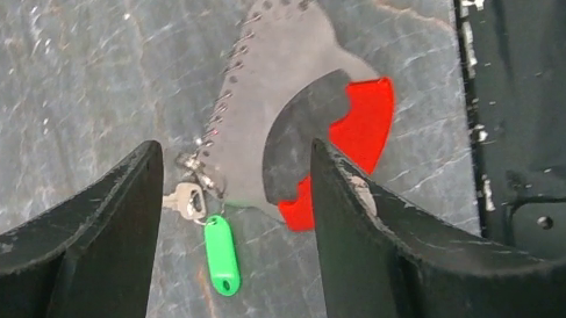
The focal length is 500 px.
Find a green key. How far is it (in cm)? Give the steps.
Pixel: (221, 253)
Opposite edges: (213, 216), (228, 295)
Apparent size = √((228 - 213)² + (295 - 216)²) = 80 px
Physical size ≈ 4.8 cm
Depth = focal length × physical size / apparent size = 500 × 4.8 / 80 = 30.0 cm
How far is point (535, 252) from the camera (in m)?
0.238
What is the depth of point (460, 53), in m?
0.267
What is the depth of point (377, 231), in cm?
8.3
